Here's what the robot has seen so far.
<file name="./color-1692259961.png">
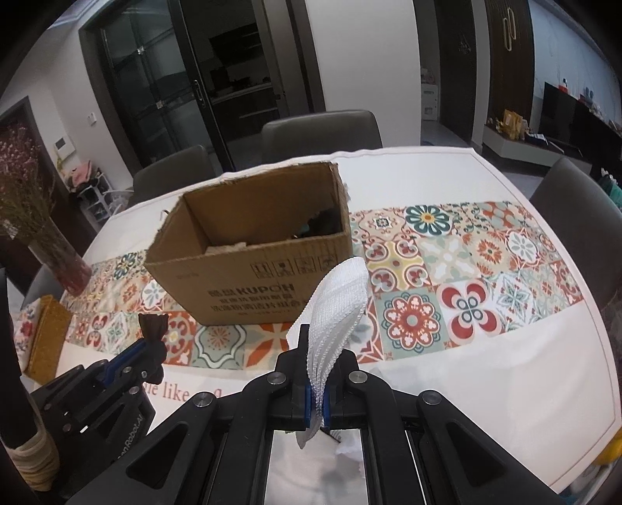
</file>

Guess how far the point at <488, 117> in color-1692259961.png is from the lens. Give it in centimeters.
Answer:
163 cm
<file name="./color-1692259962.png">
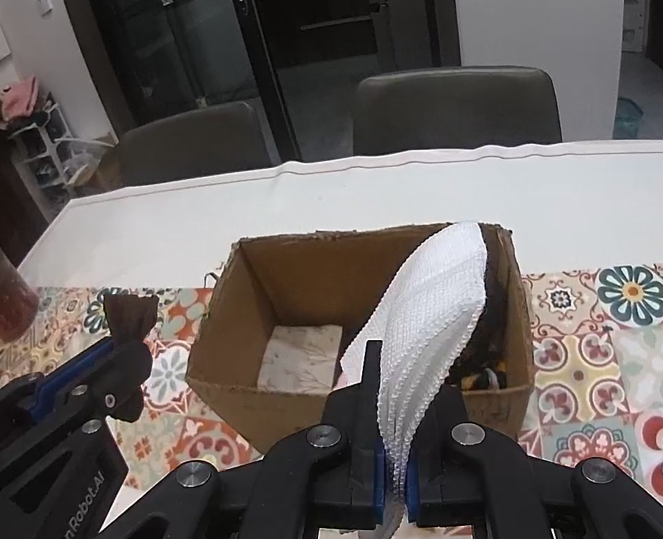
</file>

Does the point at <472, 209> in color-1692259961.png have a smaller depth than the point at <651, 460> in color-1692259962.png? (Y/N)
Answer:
N
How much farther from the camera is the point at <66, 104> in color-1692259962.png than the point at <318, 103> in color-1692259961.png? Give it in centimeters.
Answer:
54 cm
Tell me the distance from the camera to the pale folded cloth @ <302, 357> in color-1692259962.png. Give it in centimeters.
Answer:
41 cm
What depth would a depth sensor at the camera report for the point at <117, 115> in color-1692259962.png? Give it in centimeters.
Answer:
177 cm
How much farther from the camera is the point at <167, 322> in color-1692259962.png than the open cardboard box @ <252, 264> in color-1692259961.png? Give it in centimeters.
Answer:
34 cm
